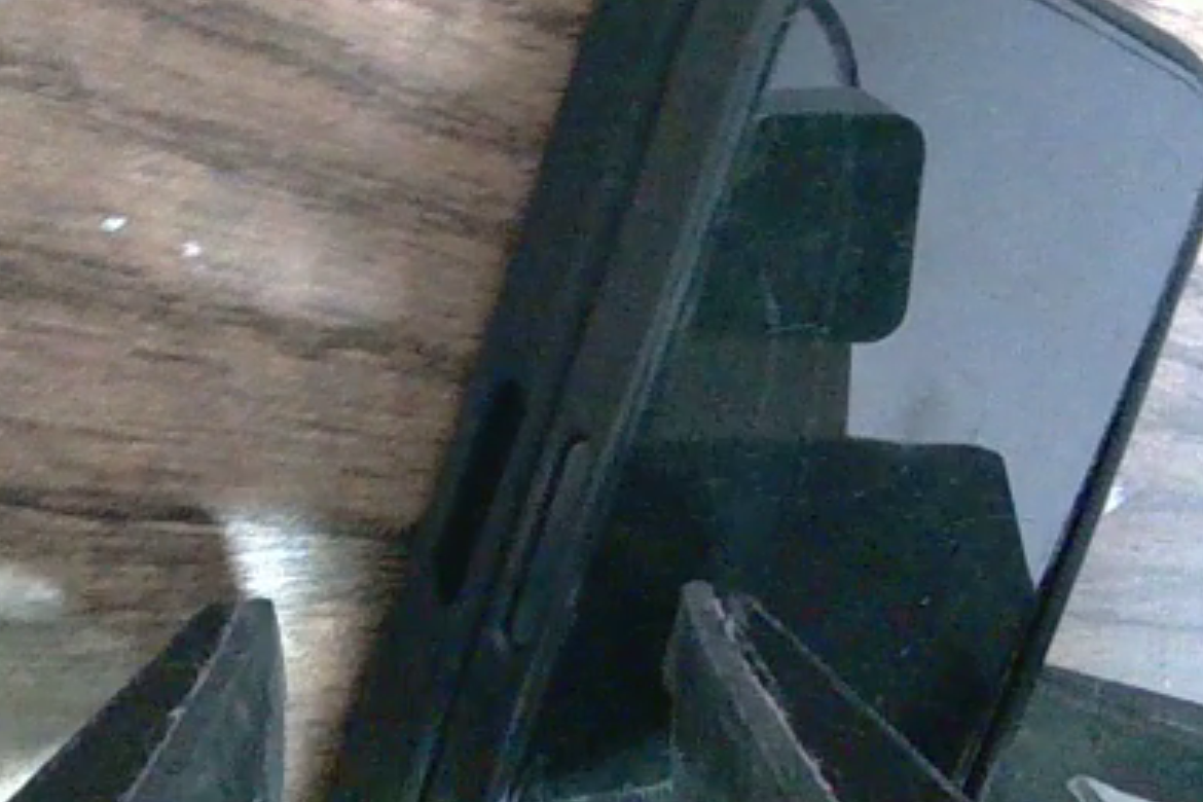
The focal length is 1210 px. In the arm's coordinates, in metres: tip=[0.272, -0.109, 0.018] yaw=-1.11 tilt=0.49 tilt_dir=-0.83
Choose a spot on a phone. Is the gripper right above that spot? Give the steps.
Phone: at (871, 202)
Where the gripper would land: (476, 670)
Offset right in the picture ≈ 0.032 m
Offset up in the picture ≈ 0.035 m
Picture right, in the arm's axes = (cos(yaw), sin(yaw)) = (cos(-1.11), sin(-1.11)) = (0.445, -0.896)
Picture up, in the arm's axes = (-sin(yaw), cos(yaw)) = (0.896, 0.445)
Move = offset right × picture right + offset up × picture up = 0.032 × (0.445, -0.896) + 0.035 × (0.896, 0.445) = (0.046, -0.013) m
New position = tip + move = (0.272, -0.109) + (0.046, -0.013) = (0.318, -0.122) m
Distance to move = √(0.046² + (-0.013)²) = 0.048 m
Lined up (within 0.02 m)? 0.048 ≥ 0.02, so no
